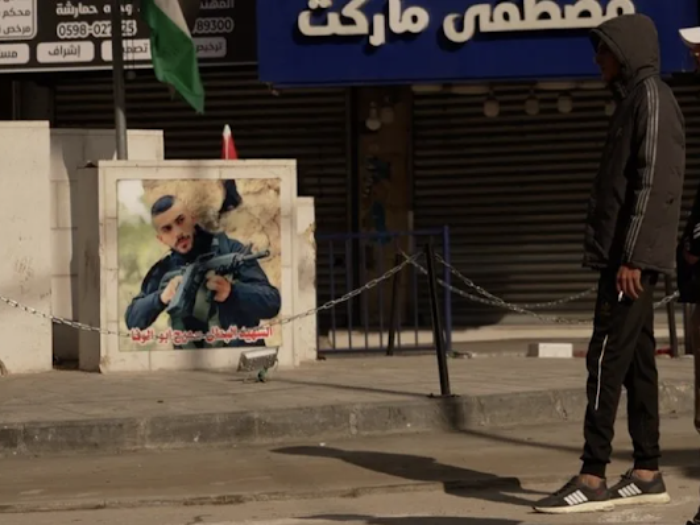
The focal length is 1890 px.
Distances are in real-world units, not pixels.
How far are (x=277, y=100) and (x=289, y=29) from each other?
1.98m

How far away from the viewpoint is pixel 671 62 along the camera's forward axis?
1699cm

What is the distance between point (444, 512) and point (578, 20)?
9.98 meters

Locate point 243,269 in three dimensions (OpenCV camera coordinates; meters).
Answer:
(-0.75, 0.05, 13.37)

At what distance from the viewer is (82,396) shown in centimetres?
1197

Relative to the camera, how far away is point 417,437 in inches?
426

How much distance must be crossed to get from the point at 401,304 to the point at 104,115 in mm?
3809

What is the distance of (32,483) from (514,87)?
1059 centimetres

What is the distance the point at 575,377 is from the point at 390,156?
6746 mm

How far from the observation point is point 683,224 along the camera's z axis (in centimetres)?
1915

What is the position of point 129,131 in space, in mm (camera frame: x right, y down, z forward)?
(-1697, -1012, 14652)

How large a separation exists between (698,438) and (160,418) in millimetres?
2989

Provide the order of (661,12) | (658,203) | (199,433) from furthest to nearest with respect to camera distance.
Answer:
1. (661,12)
2. (199,433)
3. (658,203)

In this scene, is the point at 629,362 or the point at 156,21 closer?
the point at 629,362

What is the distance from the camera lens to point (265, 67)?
17475 mm

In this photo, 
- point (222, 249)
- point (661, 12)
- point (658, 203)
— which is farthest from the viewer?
point (661, 12)

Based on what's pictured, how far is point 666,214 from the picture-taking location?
7.31 meters

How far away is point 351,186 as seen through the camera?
63.0 ft

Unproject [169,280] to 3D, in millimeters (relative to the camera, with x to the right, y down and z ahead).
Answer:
(-1258, 124, 13235)

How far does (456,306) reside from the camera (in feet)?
62.2

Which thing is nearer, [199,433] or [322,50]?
[199,433]

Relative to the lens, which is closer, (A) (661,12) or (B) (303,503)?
(B) (303,503)

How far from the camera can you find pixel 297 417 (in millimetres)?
10861
